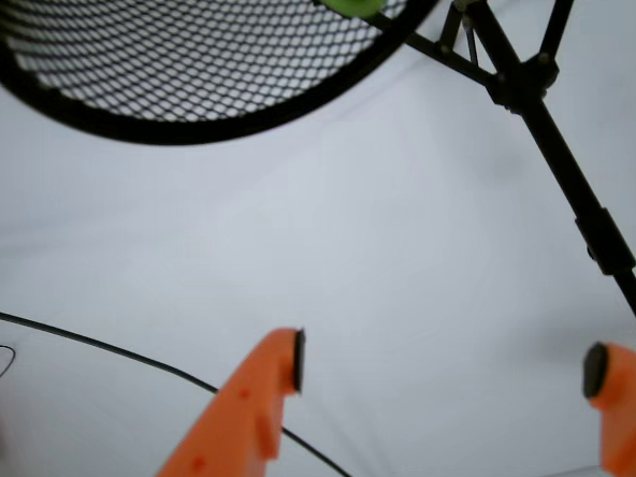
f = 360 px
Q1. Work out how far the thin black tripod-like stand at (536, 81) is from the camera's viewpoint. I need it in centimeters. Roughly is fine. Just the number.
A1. 22

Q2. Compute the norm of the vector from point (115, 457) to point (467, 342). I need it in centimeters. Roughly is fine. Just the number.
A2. 57

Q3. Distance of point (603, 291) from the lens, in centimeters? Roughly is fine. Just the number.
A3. 31

